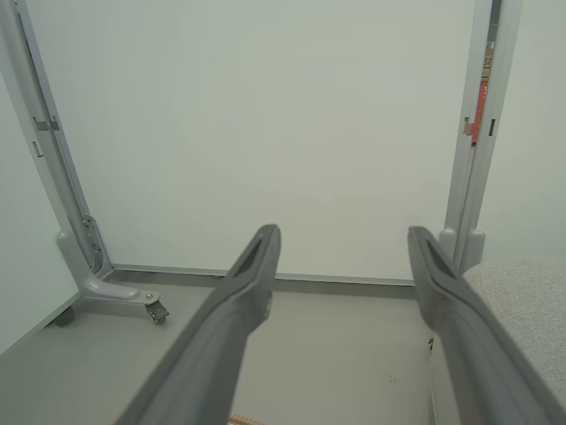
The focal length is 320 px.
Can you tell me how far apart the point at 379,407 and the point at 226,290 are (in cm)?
64.7

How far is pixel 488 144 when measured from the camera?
624mm

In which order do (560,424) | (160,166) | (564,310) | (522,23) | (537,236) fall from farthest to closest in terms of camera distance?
(160,166) → (537,236) → (522,23) → (564,310) → (560,424)

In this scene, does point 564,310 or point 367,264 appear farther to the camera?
point 367,264

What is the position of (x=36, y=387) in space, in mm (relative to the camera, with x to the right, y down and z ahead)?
(-528, 376, 747)

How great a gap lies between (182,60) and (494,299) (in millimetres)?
741

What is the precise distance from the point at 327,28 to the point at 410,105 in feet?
0.754

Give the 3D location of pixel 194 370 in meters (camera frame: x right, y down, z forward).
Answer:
(-0.017, 0.031, 0.066)

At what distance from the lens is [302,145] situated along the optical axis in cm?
73.2

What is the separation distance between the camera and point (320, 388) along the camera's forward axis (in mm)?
646

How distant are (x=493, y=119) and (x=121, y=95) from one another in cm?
83.6

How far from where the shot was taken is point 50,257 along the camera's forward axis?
2.676ft

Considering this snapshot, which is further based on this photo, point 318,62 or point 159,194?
point 159,194

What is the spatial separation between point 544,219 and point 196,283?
960 mm

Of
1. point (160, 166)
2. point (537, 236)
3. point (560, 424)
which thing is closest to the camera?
point (560, 424)

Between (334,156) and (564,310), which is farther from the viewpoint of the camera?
(334,156)

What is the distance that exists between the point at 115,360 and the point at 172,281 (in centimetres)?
29.7

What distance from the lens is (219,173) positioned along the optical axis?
0.812 m

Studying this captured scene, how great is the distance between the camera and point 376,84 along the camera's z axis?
638mm

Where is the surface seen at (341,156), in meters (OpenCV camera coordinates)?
(0.133, -0.127, 0.719)

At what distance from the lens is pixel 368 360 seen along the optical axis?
27.06 inches

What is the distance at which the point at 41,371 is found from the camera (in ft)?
2.578

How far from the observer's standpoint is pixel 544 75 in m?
0.543
